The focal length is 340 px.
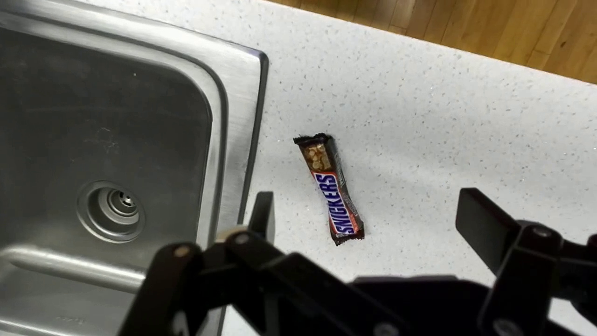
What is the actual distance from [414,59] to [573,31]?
3.723 feet

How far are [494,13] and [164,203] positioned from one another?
1151 mm

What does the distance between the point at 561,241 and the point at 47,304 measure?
549 millimetres

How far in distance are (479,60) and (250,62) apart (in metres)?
0.209

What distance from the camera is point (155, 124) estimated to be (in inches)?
14.14

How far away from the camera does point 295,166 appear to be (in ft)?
1.211

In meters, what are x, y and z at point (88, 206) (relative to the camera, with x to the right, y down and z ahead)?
(-0.253, 0.044, 0.407)

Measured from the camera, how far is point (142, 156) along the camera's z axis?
1.237 ft

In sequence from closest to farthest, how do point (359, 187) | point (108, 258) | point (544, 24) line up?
1. point (359, 187)
2. point (108, 258)
3. point (544, 24)

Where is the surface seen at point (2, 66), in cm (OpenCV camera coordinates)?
(-30.2, -10.4, 34.7)

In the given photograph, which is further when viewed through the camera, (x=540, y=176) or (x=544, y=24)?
(x=544, y=24)

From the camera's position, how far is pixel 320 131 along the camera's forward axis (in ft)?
1.152

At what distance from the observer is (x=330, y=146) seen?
0.343 m

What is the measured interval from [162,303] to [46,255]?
0.465 metres

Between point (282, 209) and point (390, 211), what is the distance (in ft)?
0.397

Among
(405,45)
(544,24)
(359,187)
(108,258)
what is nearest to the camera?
(405,45)

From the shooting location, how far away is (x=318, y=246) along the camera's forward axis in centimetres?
40.7

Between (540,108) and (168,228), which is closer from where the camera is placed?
(540,108)

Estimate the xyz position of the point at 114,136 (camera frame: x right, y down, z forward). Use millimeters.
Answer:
(-201, -34, 368)

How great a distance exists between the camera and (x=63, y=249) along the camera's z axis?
439mm

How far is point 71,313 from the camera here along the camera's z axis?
0.445 metres

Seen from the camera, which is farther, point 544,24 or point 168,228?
point 544,24

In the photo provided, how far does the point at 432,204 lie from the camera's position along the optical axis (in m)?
0.373
